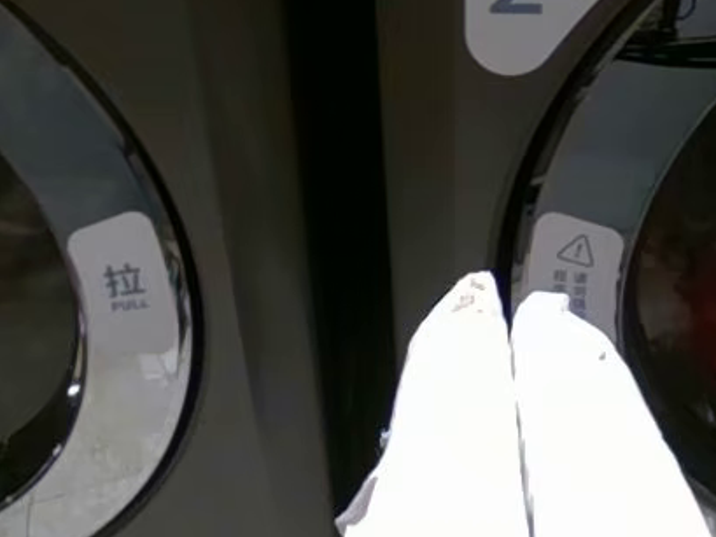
Find the distance between the point at <704, 247> and the camera. [cm] Return JSON. Answer: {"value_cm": 67.9}
Is the camera more than 30 cm away from the point at <631, 202>? Return JSON. Answer: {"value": true}
Has the point at <223, 490> got more than 50 cm of space between it and the camera? Return JSON. Answer: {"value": true}
Depth reading at the point at <56, 366> in cm? Return JSON. Answer: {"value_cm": 77.2}
Which is the more faraway one, the point at <79, 11> or the point at <7, 487>? Return JSON. Answer: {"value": "point at <7, 487>"}
What's the camera depth reading for the point at <256, 296> in cm? Return JSON. Answer: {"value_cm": 74.3}
